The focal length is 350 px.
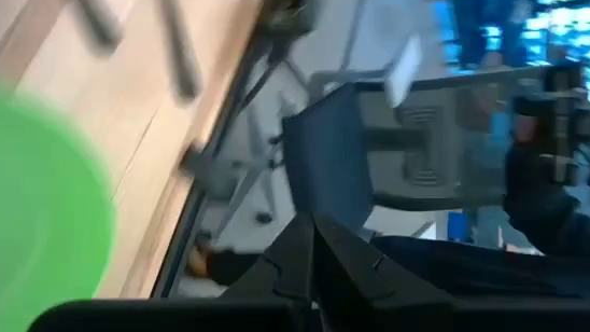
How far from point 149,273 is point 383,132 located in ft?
3.867

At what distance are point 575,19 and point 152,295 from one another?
16.220ft

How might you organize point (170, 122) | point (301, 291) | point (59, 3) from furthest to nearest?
point (170, 122) > point (59, 3) > point (301, 291)

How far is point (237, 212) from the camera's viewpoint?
4.693 feet

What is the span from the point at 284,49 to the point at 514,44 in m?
4.762

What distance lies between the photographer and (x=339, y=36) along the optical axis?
2412 millimetres

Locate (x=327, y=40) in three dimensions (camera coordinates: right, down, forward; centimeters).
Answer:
(21.2, -81.5, 227.4)

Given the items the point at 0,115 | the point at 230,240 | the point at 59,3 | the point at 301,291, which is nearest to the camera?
the point at 301,291

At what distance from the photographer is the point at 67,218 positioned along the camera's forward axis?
0.172 metres

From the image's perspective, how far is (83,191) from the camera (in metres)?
0.167

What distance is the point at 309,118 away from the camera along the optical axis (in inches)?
39.94

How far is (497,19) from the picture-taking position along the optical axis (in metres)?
4.044

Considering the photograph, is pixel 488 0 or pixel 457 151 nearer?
pixel 457 151

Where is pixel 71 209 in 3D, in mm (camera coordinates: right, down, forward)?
(-113, 22, 171)

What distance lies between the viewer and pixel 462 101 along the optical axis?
1.111 metres

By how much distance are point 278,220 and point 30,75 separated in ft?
4.996

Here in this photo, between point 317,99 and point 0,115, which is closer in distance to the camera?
point 0,115

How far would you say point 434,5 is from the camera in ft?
14.173

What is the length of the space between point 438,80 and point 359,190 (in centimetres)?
46.4

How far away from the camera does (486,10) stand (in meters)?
4.051

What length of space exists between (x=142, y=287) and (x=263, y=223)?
1.356 meters

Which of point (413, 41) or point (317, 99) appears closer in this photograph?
point (413, 41)

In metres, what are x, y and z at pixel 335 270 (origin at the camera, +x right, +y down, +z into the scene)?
(0.009, 0.023, 0.077)
